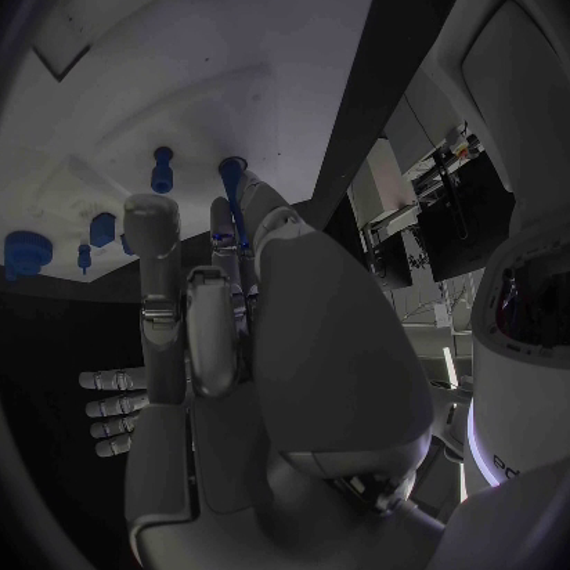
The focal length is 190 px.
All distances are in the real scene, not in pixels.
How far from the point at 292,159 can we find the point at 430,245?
1.101 metres

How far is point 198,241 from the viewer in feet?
0.793

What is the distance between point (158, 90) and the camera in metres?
0.056

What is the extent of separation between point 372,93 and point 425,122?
2.861 feet

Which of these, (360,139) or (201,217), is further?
(201,217)

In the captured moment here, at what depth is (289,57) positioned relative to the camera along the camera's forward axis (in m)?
0.066

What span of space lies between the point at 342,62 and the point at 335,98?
0.026m

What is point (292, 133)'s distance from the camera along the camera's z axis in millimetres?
119

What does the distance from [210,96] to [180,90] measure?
16 millimetres

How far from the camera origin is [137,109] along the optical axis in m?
0.058

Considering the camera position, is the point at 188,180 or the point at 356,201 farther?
the point at 356,201

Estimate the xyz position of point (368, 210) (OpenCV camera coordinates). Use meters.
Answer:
(0.677, -0.470, 1.363)

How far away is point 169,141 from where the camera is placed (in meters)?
0.083

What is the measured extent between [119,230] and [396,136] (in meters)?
1.141

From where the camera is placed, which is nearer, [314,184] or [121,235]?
[121,235]

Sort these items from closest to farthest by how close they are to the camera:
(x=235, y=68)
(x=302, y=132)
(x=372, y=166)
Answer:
(x=235, y=68), (x=302, y=132), (x=372, y=166)

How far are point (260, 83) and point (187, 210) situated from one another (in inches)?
4.77

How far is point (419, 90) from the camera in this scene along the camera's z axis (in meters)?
0.518

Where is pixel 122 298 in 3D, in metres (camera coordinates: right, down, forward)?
(-0.427, 0.037, 0.381)

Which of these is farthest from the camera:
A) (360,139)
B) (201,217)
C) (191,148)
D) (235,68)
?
(201,217)

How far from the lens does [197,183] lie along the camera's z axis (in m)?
0.128

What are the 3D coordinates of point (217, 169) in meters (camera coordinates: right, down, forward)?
(-0.051, -0.069, 0.123)

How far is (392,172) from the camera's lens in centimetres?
128.4
